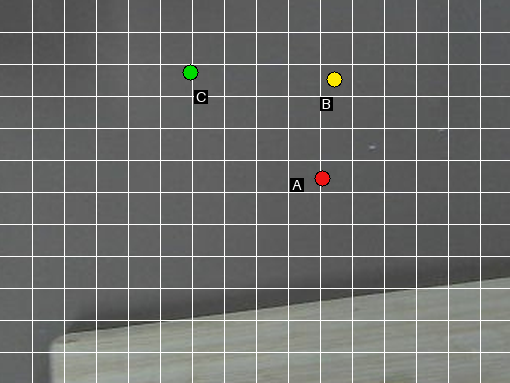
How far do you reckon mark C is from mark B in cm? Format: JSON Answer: {"value_cm": 7.2}
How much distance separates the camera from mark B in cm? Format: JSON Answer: {"value_cm": 35.1}
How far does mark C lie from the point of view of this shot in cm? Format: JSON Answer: {"value_cm": 35.1}
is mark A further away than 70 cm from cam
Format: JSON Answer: {"value": false}
